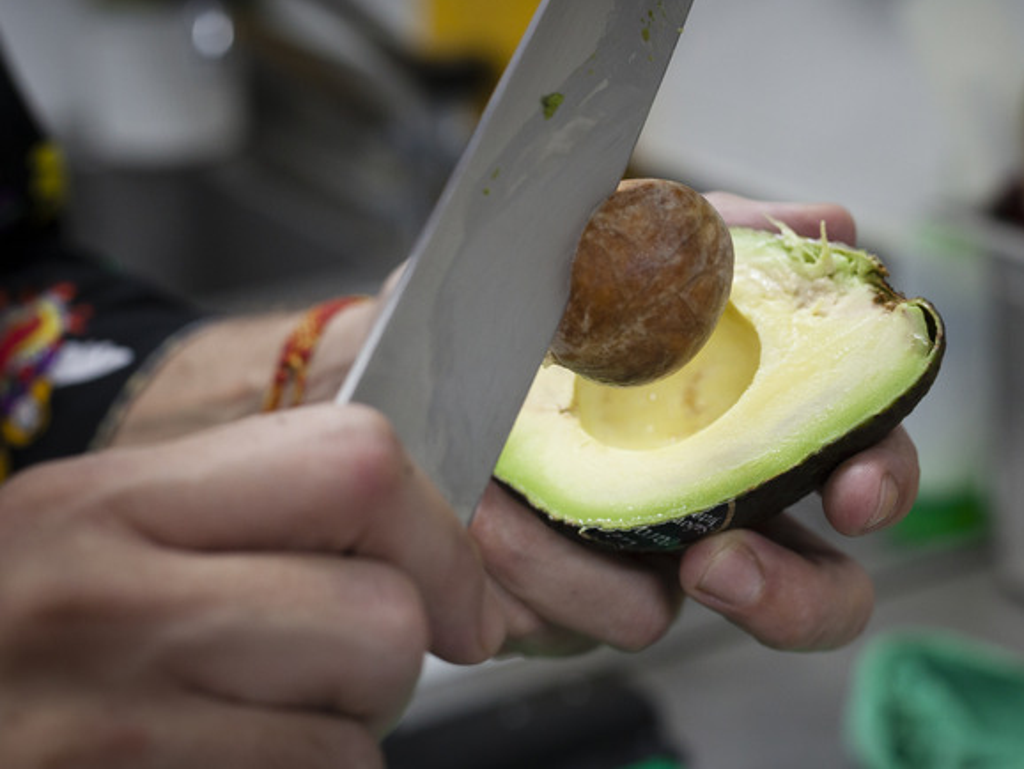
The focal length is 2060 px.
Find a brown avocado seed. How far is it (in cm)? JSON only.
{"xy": [645, 284], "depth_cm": 40.4}
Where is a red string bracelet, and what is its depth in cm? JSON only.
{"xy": [302, 353], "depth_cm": 52.0}
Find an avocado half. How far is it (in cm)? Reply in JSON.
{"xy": [732, 403], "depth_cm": 44.2}
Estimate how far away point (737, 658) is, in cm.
74.1
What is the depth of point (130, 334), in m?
0.58
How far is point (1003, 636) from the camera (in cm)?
76.0
